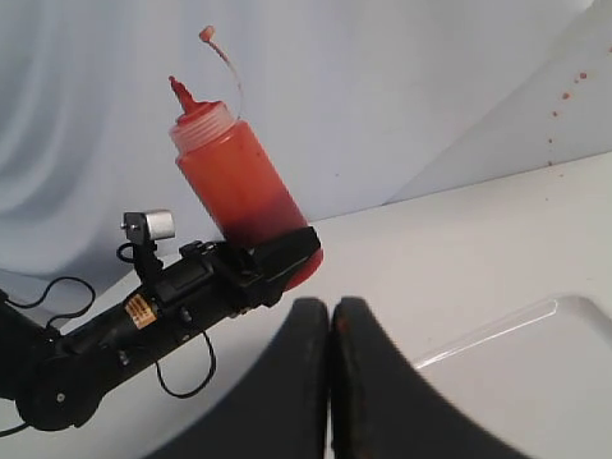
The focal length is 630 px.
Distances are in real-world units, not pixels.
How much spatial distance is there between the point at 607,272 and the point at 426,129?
0.354 metres

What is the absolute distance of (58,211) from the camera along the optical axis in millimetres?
1217

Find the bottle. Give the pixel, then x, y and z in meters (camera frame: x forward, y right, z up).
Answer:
[238, 182], at (0.455, -0.049, 0.034)

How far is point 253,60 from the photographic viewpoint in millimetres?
880

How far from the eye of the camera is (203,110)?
1.482 ft

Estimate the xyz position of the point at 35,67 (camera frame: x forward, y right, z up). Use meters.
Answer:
(1.028, -0.439, 0.264)

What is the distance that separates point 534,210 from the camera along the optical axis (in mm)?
679

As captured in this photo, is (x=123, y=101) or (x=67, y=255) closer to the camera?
(x=123, y=101)

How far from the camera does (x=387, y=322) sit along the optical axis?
0.618 metres

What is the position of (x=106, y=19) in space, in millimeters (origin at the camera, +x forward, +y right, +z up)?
(925, -293, 309)

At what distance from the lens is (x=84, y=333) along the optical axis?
509 millimetres

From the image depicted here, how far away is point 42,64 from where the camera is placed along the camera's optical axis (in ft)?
3.362

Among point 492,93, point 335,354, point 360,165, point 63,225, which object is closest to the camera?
point 335,354

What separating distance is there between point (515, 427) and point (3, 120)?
3.369 ft

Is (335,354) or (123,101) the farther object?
(123,101)

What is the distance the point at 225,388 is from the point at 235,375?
0.059 ft

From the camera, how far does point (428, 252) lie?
2.342ft

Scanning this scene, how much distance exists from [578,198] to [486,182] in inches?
6.52
